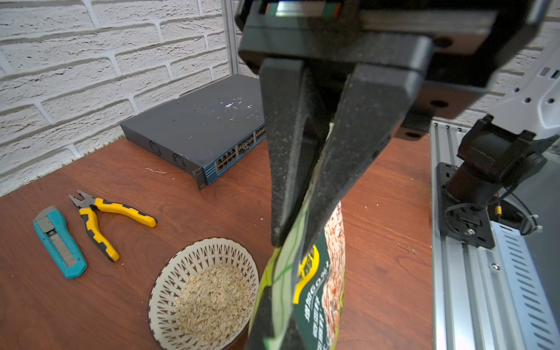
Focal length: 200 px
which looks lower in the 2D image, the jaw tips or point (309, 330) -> Point (309, 330).
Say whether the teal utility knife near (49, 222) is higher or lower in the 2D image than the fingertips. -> Higher.
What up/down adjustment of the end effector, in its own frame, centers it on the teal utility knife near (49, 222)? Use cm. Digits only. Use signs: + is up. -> -11
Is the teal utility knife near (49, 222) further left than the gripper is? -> Yes.
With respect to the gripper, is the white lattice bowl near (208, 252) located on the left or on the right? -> left
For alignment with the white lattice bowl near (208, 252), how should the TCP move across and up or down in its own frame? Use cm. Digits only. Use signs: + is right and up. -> -9, -11
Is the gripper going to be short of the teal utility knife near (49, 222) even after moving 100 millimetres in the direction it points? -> Yes.
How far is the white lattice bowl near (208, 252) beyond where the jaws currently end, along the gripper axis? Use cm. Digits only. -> 13
